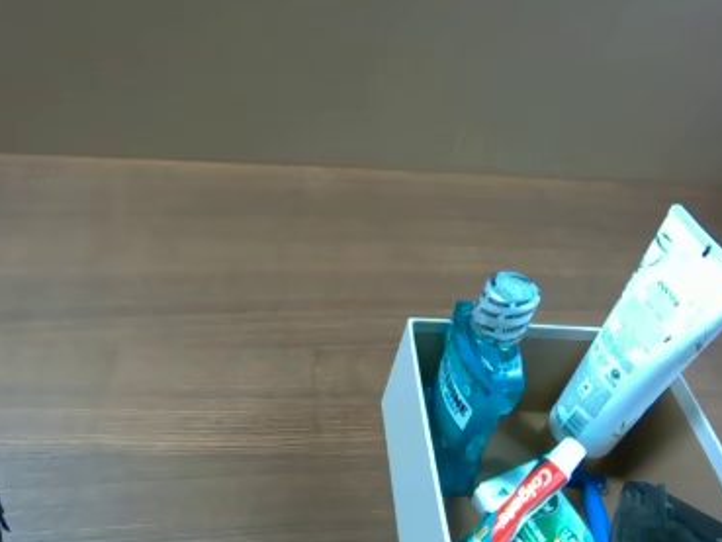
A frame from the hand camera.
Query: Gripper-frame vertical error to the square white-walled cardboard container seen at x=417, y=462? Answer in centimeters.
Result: down by 19.4 cm
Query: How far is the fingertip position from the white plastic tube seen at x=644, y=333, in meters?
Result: 0.361 m
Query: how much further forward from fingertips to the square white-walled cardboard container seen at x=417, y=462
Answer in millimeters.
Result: 230 mm
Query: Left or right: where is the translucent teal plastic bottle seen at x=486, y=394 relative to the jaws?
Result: right
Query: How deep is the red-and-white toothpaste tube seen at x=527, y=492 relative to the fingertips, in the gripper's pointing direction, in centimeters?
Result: 24.3 cm
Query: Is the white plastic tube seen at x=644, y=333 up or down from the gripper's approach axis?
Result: down
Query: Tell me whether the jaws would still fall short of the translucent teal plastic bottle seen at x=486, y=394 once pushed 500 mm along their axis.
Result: no
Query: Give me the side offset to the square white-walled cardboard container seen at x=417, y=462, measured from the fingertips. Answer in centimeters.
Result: right by 6.6 cm
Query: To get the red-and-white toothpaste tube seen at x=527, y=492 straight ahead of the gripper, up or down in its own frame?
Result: down
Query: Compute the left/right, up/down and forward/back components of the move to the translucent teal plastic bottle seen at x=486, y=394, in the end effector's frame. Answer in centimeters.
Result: right by 10.5 cm / down by 15.2 cm / forward by 24.2 cm
